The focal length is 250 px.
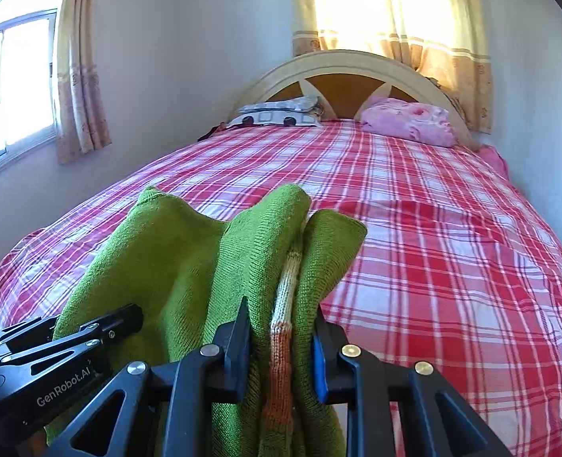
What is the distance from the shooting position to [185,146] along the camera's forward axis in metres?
2.057

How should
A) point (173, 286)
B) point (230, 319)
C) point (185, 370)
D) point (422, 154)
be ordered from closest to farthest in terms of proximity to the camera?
point (185, 370) < point (230, 319) < point (173, 286) < point (422, 154)

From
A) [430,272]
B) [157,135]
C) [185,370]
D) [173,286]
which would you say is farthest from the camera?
[157,135]

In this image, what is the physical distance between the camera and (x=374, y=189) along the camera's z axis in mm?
558

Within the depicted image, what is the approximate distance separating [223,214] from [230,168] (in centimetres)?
30.5

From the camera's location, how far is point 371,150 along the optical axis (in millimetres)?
879

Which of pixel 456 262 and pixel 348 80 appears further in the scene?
pixel 348 80

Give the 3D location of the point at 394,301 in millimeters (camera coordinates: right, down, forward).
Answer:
(140, 88, 267)

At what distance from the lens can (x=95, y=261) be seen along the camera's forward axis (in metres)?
0.142

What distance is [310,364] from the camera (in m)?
0.080

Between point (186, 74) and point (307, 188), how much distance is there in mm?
2068

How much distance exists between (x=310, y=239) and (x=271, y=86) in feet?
6.223

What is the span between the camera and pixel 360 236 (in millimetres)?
131

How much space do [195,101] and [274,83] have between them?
794 millimetres

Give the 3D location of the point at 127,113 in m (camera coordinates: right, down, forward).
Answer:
(-1.119, -0.867, 1.392)

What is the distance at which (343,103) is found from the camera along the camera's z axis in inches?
60.82

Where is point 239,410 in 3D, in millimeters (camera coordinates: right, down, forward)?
(-15, 65, 68)

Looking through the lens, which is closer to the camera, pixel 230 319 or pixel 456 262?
pixel 230 319

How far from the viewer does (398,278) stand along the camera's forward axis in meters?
0.303

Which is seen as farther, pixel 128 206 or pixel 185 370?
pixel 128 206

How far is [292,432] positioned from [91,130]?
1724 millimetres

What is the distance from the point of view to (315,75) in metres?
1.501

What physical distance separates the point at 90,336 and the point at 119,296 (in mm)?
50
